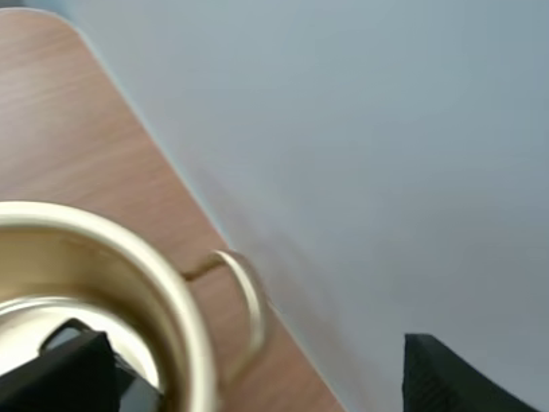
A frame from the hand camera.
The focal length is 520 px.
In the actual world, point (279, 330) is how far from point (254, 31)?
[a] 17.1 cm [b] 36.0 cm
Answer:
[a] 17.1 cm
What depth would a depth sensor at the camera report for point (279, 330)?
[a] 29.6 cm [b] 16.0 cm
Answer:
[a] 29.6 cm
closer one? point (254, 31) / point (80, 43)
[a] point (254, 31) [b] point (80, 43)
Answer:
[a] point (254, 31)
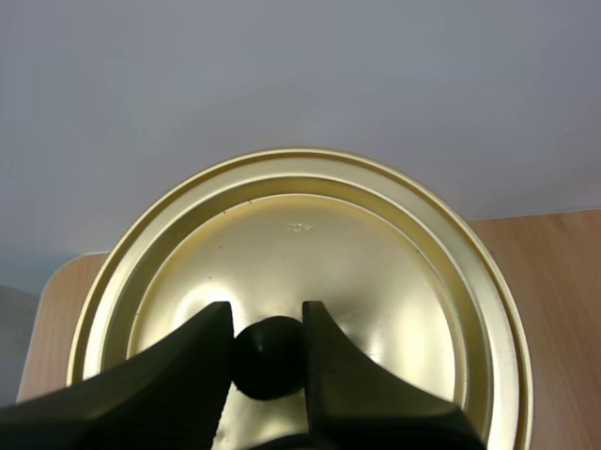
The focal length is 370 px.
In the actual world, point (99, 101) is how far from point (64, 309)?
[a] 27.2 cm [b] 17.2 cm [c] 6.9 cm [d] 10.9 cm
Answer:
[a] 27.2 cm
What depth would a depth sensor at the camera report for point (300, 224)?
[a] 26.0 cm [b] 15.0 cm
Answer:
[b] 15.0 cm
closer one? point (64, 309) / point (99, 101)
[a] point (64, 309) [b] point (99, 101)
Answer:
[b] point (99, 101)
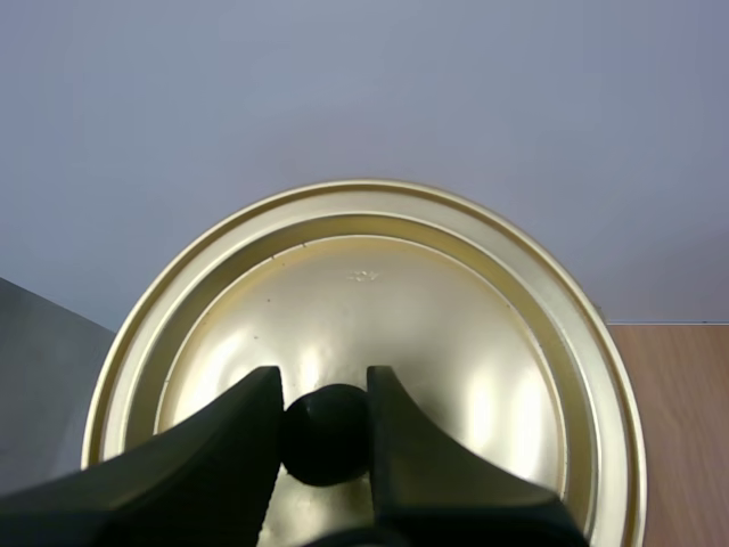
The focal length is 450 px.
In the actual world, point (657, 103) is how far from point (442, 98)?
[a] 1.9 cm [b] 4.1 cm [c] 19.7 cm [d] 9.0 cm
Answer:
[d] 9.0 cm
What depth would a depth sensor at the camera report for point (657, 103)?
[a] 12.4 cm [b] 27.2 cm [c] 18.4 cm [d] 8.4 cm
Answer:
[c] 18.4 cm
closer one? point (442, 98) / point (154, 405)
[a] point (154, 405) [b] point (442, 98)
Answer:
[a] point (154, 405)
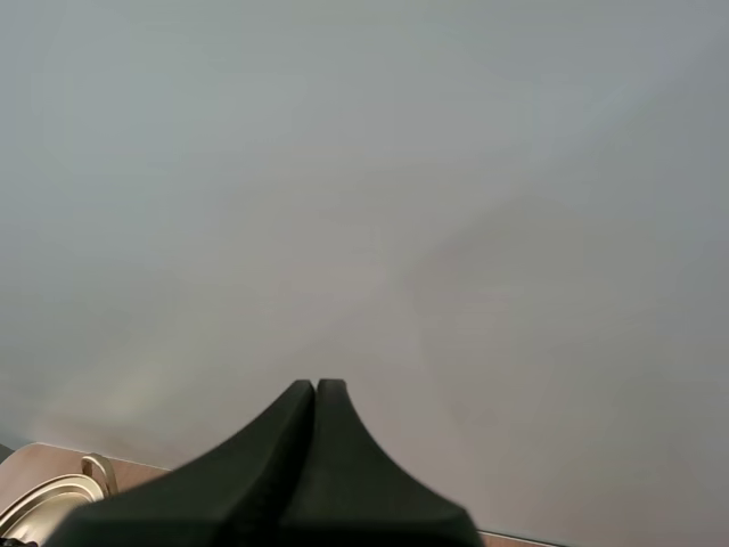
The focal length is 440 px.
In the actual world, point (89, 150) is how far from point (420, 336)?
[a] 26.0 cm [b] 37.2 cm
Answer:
[a] 26.0 cm
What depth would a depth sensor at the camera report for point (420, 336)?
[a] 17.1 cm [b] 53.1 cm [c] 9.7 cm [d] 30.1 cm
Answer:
[d] 30.1 cm
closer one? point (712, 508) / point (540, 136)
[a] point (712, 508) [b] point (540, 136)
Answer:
[b] point (540, 136)
